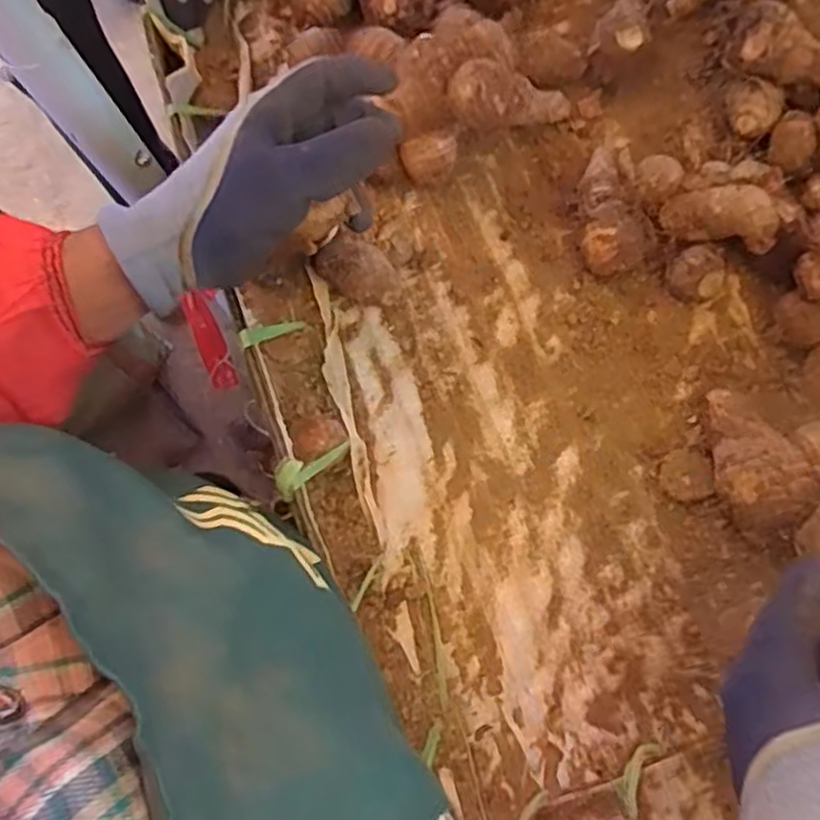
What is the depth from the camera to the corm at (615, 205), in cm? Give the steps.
Edges: (590, 157), (646, 259)
Real size parallel to the image plane: about 8.0 cm
Size in the image = sqrt((646 - 590)^2 + (259 - 157)^2) = 116 px
Focal length: about 740 px
Distance = focal length * real size / size in the image = 740 * 8.0 / 116 = 51.0 cm
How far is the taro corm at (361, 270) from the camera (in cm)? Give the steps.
Edges: (330, 241), (390, 304)
Real size parallel to the image plane: about 5.7 cm
Size in the image = sqrt((390 - 330)^2 + (304 - 241)^2) = 87 px
Distance = focal length * real size / size in the image = 740 * 5.7 / 87 = 48.5 cm
